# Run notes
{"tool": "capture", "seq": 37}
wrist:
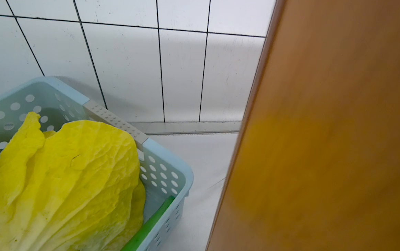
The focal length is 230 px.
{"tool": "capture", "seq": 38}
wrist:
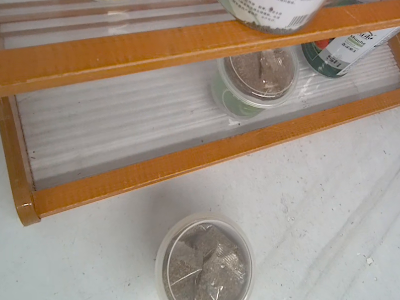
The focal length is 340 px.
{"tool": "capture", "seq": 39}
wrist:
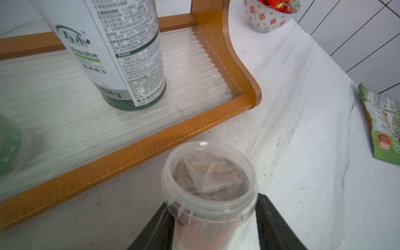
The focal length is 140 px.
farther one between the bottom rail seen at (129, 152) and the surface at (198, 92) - the surface at (198, 92)
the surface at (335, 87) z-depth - 11.0in
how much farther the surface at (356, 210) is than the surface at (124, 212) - 2.0in
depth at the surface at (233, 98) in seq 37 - 14.5in
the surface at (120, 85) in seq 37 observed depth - 13.1in
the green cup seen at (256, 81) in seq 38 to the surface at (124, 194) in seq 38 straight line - 6.1in
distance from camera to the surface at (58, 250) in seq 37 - 7.9in
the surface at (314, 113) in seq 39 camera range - 9.3in
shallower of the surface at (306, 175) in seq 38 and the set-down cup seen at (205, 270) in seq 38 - the set-down cup seen at (205, 270) in seq 38
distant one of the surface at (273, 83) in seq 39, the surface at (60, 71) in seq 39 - the surface at (273, 83) in seq 39
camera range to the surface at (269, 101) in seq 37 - 2.4in
